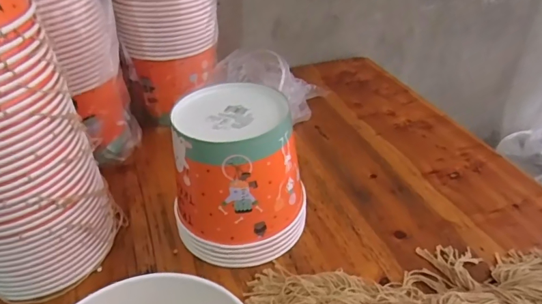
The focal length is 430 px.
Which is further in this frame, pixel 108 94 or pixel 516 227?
pixel 108 94

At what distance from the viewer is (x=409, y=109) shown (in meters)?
0.790

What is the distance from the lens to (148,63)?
0.689 meters

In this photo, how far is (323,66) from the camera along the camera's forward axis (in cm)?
95.3

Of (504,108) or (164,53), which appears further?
(504,108)

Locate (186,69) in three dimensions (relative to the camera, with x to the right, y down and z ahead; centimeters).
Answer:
(-13.9, -13.6, 70.0)

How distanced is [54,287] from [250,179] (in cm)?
25.2

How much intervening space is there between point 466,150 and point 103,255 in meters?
0.548

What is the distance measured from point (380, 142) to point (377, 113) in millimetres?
88

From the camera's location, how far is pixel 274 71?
651mm

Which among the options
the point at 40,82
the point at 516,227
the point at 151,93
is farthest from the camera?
the point at 151,93

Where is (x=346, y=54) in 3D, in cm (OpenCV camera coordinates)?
(17.7, -22.8, 100.1)

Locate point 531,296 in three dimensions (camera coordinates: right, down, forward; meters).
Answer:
(0.248, 0.138, 0.407)

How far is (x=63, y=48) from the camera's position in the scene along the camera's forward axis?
532 millimetres

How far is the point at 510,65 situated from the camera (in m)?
1.160

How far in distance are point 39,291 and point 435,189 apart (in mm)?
511

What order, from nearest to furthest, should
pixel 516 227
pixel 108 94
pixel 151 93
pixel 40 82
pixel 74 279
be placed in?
pixel 40 82 < pixel 74 279 < pixel 516 227 < pixel 108 94 < pixel 151 93

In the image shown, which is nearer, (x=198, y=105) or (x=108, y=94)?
(x=198, y=105)

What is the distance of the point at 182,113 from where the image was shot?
1.574ft

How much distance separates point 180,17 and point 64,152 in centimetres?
31.1

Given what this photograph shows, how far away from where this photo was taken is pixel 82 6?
0.536 metres

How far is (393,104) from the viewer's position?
0.807m

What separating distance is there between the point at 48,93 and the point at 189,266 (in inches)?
9.66
